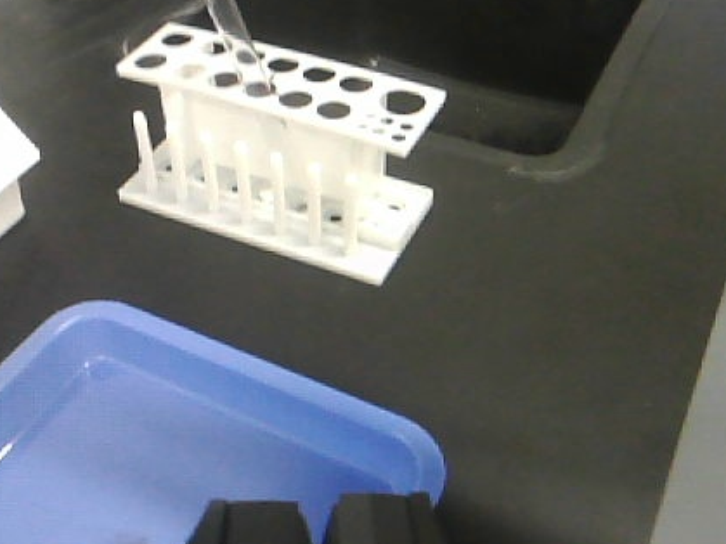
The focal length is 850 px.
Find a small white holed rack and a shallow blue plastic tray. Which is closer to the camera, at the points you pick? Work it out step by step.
Small white holed rack: pixel (279, 172), depth: about 57.1 cm
Shallow blue plastic tray: pixel (11, 541), depth: about 46.1 cm
Compare the depths: 46.1 < 57.1
Closer: shallow blue plastic tray
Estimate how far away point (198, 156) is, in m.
0.614
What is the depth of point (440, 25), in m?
1.093
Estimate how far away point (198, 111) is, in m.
0.595
